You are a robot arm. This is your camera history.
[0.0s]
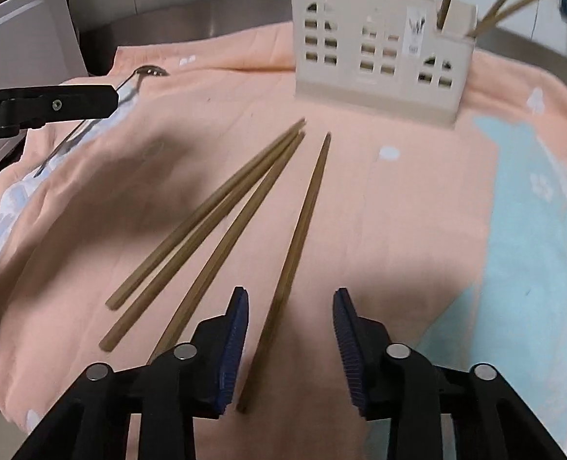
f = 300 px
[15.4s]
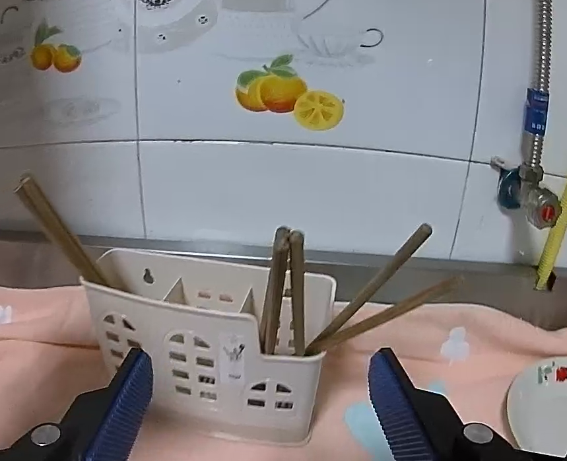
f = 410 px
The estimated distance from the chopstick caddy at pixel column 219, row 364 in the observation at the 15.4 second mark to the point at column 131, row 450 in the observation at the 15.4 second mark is 122 millimeters.
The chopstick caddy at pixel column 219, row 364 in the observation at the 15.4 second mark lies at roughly 287 millimeters from the camera.
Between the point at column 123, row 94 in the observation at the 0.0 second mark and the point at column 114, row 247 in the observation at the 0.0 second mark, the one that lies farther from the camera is the point at column 123, row 94 in the observation at the 0.0 second mark.
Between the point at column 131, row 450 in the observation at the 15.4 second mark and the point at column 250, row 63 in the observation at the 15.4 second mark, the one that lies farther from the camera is the point at column 250, row 63 in the observation at the 15.4 second mark.
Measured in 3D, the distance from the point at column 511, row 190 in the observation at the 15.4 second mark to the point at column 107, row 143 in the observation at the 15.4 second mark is 414 millimeters.
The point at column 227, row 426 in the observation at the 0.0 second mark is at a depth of 123 millimeters.
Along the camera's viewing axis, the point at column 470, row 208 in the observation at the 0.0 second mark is 205 millimeters out.
